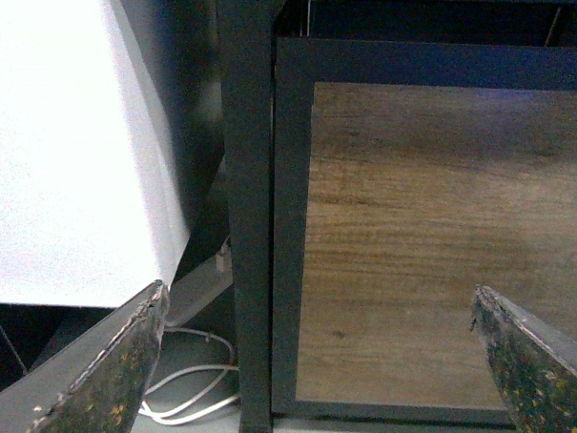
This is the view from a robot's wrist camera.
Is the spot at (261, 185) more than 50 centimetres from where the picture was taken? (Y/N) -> N
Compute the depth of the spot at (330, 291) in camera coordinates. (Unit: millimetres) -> 406 millimetres
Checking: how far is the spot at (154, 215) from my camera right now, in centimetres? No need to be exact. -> 31 centimetres
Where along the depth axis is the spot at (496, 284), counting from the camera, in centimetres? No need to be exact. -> 39 centimetres
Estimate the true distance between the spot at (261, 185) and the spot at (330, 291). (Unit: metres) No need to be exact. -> 0.15 metres
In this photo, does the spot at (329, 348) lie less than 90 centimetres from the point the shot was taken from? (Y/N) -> Y
